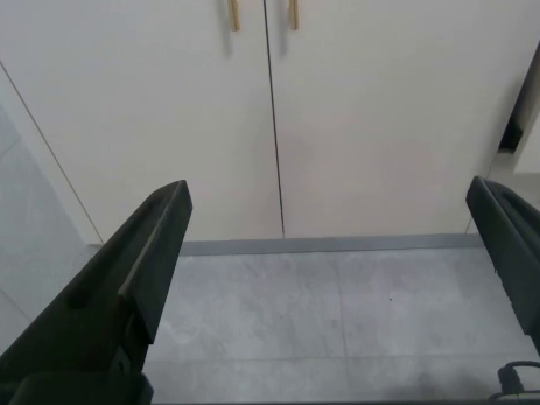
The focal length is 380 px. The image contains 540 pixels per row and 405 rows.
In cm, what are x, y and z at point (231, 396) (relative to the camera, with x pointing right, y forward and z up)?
(-7.2, 72.1, -36.8)

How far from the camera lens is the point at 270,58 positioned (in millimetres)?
588

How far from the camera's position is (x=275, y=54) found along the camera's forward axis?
58.2 cm

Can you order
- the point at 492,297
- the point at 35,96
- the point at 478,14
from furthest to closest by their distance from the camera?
the point at 492,297
the point at 35,96
the point at 478,14

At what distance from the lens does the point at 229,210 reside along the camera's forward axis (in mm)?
807

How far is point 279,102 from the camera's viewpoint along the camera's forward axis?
636 mm

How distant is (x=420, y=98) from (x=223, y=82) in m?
0.326

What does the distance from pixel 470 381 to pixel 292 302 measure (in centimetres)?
39.5

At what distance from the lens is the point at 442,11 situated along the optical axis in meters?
0.526

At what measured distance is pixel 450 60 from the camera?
572 mm

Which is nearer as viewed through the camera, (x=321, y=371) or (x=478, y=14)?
(x=478, y=14)

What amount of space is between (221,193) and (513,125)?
1.848 feet

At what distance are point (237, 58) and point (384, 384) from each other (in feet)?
2.116

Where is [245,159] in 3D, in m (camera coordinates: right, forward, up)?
(-0.045, 0.718, 0.080)

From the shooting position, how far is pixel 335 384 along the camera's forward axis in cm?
72.0

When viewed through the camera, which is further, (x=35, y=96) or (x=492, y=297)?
(x=492, y=297)

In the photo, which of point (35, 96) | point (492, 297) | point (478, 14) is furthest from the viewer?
point (492, 297)

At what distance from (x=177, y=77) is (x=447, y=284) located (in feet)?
2.371

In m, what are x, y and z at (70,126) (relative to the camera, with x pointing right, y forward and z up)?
(-0.340, 0.679, 0.130)

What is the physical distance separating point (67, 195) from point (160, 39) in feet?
1.282

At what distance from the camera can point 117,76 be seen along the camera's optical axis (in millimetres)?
615

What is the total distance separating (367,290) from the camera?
867 millimetres
